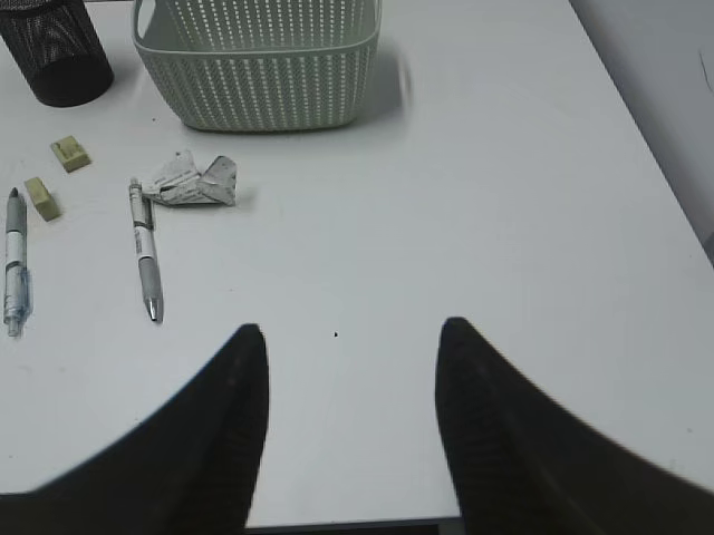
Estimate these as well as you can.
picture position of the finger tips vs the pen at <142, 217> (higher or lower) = lower
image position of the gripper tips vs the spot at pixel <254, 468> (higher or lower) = higher
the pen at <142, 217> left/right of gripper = left
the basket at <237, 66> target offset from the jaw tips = 8.6 cm left, 2.3 cm up and 35.9 cm forward
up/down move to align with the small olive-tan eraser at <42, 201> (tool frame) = 7.3 cm down
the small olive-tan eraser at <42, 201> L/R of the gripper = left
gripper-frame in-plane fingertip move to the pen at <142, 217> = 16.4 cm left and 8.8 cm down
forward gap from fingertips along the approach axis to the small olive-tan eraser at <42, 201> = 31.5 cm
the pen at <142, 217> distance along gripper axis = 31.5 cm
